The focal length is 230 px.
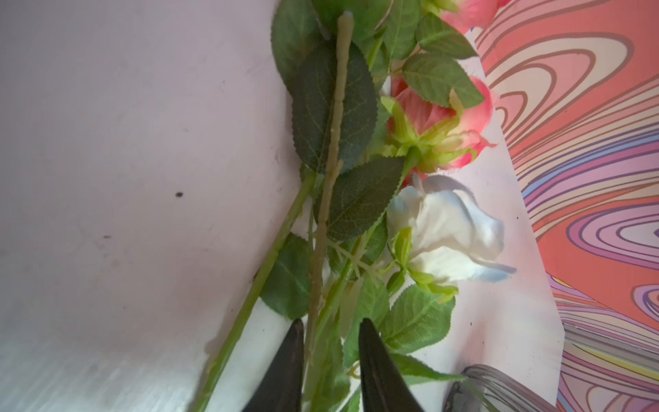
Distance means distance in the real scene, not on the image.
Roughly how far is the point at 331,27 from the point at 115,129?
0.100 meters

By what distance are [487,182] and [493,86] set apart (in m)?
0.126

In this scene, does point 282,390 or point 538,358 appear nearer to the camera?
point 282,390

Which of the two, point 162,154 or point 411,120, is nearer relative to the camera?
point 162,154

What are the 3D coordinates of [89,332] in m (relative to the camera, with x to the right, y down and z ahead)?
(-0.079, 0.040, 0.075)

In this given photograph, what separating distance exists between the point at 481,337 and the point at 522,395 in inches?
2.77

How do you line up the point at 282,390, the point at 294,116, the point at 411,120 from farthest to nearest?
the point at 411,120 > the point at 294,116 > the point at 282,390

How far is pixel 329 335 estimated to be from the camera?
111 millimetres

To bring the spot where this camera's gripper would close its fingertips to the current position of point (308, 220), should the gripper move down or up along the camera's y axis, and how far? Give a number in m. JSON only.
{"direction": "up", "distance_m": 0.042}

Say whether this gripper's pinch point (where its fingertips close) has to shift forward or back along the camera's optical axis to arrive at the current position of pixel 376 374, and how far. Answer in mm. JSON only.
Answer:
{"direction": "back", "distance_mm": 27}

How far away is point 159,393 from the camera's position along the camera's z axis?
8.7 cm

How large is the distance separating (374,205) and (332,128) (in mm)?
40

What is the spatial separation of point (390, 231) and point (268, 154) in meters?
0.083

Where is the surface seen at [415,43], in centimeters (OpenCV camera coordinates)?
(5.2, -9.3, 14.4)

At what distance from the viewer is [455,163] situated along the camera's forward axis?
0.151m

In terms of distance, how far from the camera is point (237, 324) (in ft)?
0.333

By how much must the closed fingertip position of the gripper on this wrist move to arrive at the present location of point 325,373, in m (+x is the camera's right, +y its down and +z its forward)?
(-0.002, 0.022, 0.010)

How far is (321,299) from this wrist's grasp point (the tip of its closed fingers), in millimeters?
25

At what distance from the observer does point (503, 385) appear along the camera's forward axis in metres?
0.212

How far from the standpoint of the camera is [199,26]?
0.303 ft

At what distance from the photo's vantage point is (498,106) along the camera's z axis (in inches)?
12.55

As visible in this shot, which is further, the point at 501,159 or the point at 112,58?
the point at 501,159

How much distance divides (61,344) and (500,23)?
15.65 inches

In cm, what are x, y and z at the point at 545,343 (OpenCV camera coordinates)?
(44.4, 27.6, 47.9)

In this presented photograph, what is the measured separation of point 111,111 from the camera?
77 mm

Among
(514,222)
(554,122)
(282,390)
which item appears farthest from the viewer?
(514,222)

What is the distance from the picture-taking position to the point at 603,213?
1.188 feet
